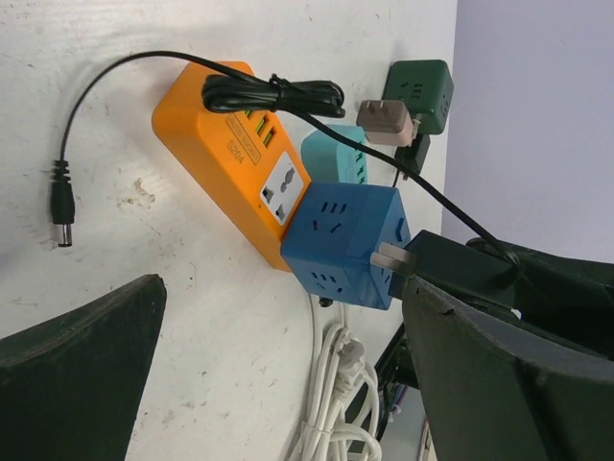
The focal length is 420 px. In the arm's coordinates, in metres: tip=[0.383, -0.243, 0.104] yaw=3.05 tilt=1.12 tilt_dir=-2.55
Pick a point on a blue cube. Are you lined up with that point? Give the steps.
Blue cube: pixel (350, 215)
Where the gripper would land if lowered vertically: (118, 240)
Gap right in the picture ≈ 0.108 m
Gap up in the picture ≈ 0.000 m
Picture right, in the arm's axes = (cos(yaw), sin(yaw)) = (cos(3.05), sin(3.05)) = (-0.996, 0.091)
Picture up, in the arm's axes = (-sin(yaw), cos(yaw)) = (-0.091, -0.996)
Move = gap right * picture right + gap up * picture up = 0.108 * (-0.996, 0.091) + 0.000 * (-0.091, -0.996) = (-0.108, 0.010) m
Goal = tip + move = (0.383, -0.243) + (-0.108, 0.010) = (0.275, -0.233) m
Distance to move = sqrt((-0.108)^2 + 0.010^2) = 0.108 m
Lined up (within 0.02 m)? 0.108 >= 0.02, so no
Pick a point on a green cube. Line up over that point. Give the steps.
Green cube: pixel (418, 81)
Where the gripper would land if lowered vertically: (118, 240)
Gap right in the picture ≈ 0.318 m
Gap up in the picture ≈ 0.090 m
Picture right, in the arm's axes = (cos(yaw), sin(yaw)) = (cos(3.05), sin(3.05)) = (-0.996, 0.091)
Picture up, in the arm's axes = (-sin(yaw), cos(yaw)) = (-0.091, -0.996)
Move = gap right * picture right + gap up * picture up = 0.318 * (-0.996, 0.091) + 0.090 * (-0.091, -0.996) = (-0.325, -0.061) m
Goal = tip + move = (0.383, -0.243) + (-0.325, -0.061) = (0.058, -0.304) m
Distance to move = sqrt((-0.325)^2 + (-0.061)^2) = 0.331 m
Lined up to begin with (within 0.02 m)? 0.331 >= 0.02, so no
